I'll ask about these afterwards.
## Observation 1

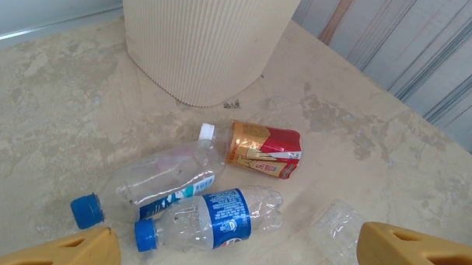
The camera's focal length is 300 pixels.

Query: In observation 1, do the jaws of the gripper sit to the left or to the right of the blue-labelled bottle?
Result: right
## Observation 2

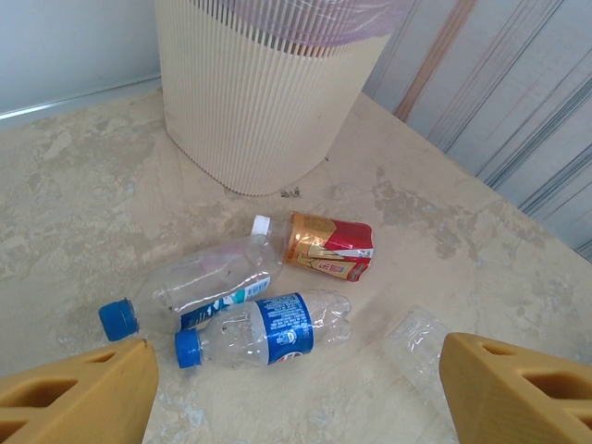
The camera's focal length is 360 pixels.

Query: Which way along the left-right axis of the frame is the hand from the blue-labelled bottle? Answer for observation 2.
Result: right
